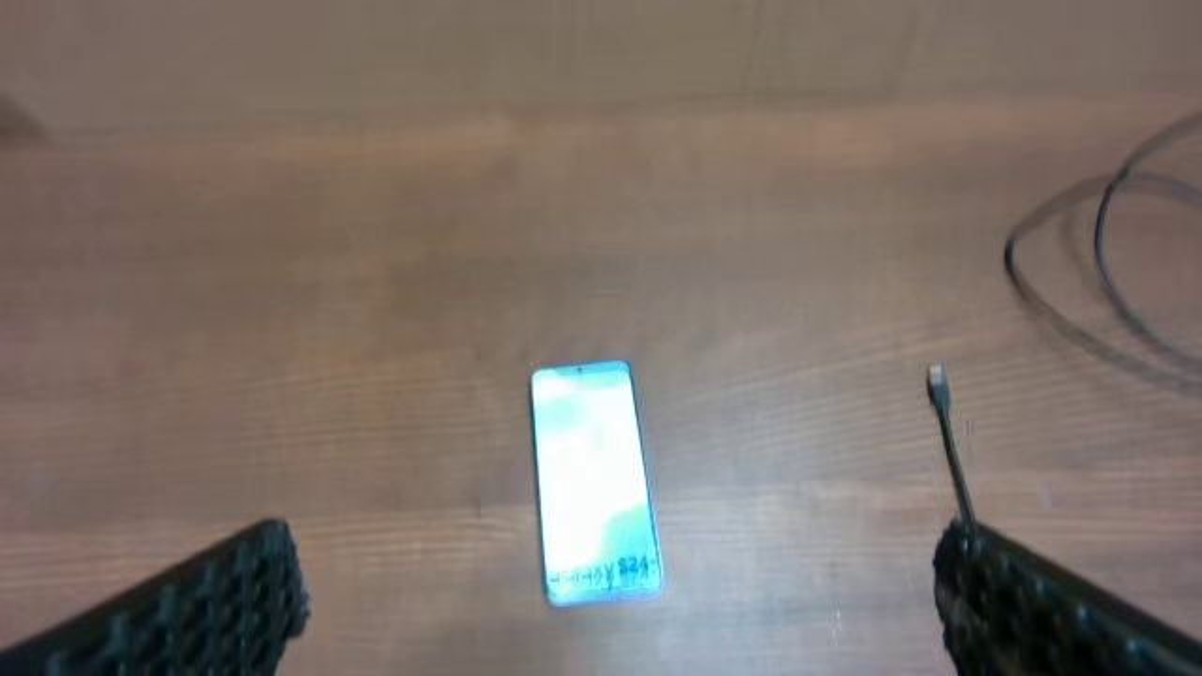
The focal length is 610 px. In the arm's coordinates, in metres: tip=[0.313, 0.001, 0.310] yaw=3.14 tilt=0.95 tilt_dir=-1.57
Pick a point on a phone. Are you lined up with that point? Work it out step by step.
Phone: pixel (603, 566)
Going straight down, the gripper lands at: (596, 639)
Offset right in the image ≈ 0.004 m
Offset up in the image ≈ 0.043 m
Image right, in the arm's axes = (cos(yaw), sin(yaw)) = (cos(3.14), sin(3.14)) = (-1.000, 0.002)
Image up, in the arm's axes = (-sin(yaw), cos(yaw)) = (-0.002, -1.000)
Move = offset right × image right + offset up × image up = 0.004 × (-1.000, 0.002) + 0.043 × (-0.002, -1.000) = (-0.004, -0.043) m
New position = tip + move = (0.313, 0.001) + (-0.004, -0.043) = (0.309, -0.042) m
Length of the move = √((-0.004)² + (-0.043)²) = 0.043 m
Lined up (within 0.02 m)? 0.043 ≥ 0.02, so no
